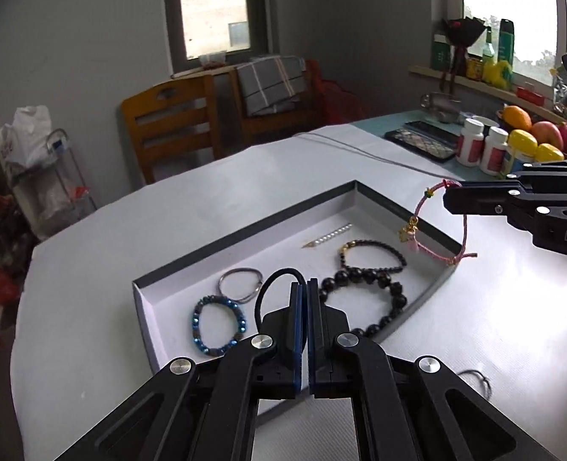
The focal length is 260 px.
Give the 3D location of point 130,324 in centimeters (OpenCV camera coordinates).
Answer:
(-16.8, 10.1, 23.7)

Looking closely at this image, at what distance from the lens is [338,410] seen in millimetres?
162

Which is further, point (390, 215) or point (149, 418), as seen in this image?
point (390, 215)

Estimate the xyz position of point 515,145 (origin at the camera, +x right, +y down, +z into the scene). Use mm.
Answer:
(409, -151, 309)

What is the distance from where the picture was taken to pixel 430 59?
743 millimetres

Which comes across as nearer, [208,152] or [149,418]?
[149,418]

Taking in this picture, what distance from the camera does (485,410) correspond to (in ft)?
0.127

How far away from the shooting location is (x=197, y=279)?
0.268m

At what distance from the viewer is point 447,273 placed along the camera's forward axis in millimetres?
213

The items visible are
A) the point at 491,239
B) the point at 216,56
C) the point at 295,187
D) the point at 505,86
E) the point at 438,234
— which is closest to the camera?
the point at 438,234

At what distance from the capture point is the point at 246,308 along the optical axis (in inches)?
9.53

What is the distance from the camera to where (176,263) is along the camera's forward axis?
24.7 centimetres

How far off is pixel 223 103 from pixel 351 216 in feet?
3.093

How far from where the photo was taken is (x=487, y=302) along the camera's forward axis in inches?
8.06

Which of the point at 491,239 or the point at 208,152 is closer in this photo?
the point at 491,239

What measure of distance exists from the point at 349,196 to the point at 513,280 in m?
0.241

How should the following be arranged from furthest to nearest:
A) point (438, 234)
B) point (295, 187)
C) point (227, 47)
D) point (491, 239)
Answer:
point (227, 47) > point (295, 187) > point (491, 239) > point (438, 234)

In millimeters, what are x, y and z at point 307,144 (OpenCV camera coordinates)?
(48, -180, 527)

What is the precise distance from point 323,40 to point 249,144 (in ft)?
2.206

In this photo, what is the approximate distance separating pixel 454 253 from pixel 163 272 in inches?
11.67

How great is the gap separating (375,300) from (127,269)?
0.984 feet

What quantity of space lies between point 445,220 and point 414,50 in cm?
90.6

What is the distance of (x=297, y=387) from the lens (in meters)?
0.067
